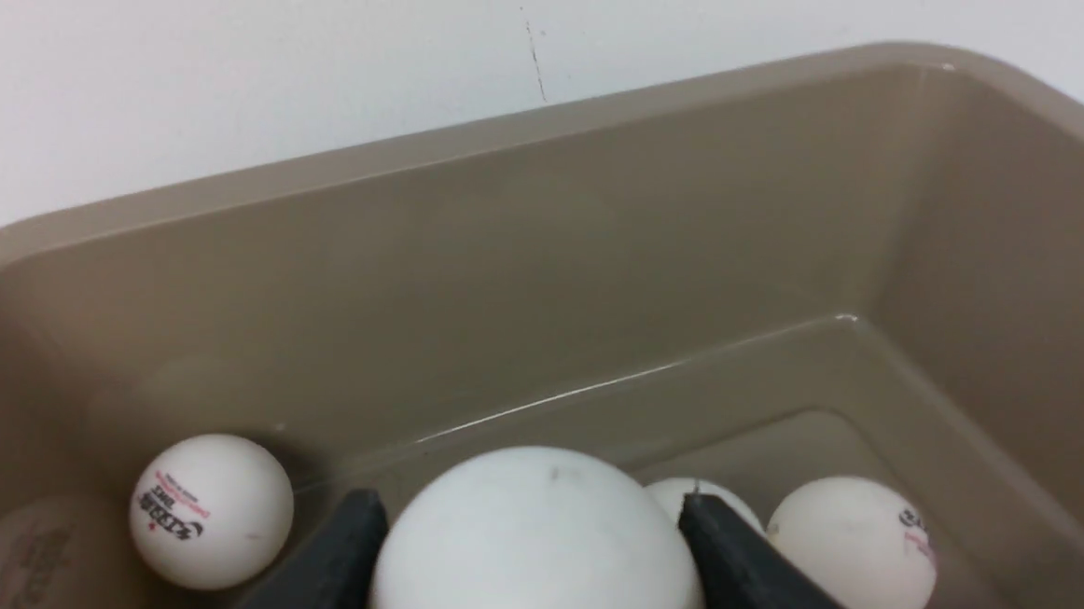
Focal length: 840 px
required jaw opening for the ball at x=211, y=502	3.9 centimeters
